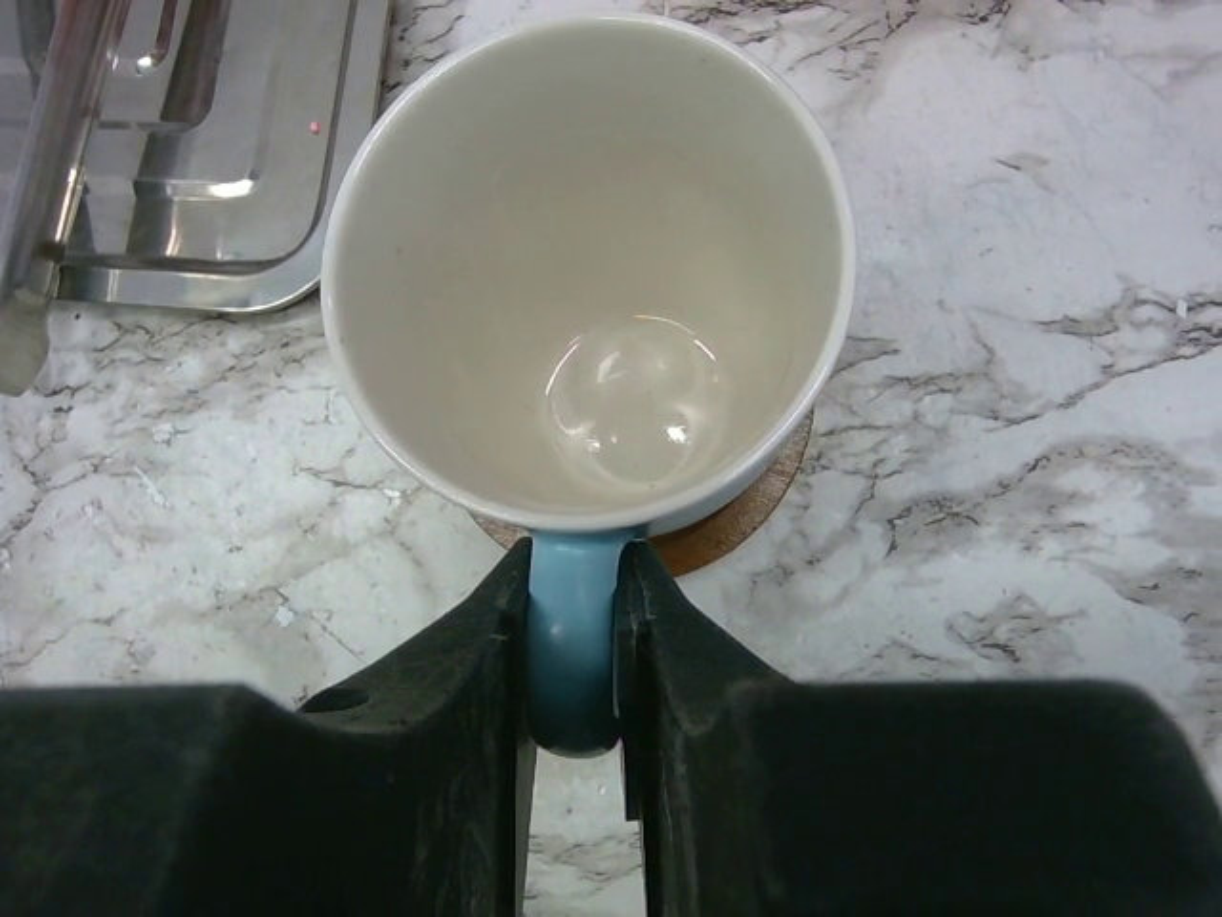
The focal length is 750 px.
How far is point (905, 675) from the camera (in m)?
0.21
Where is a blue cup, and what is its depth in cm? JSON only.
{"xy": [592, 268], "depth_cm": 16.1}
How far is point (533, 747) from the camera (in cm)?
12.0
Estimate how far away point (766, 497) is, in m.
0.20
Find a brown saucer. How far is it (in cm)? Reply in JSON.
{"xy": [757, 516], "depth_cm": 20.3}
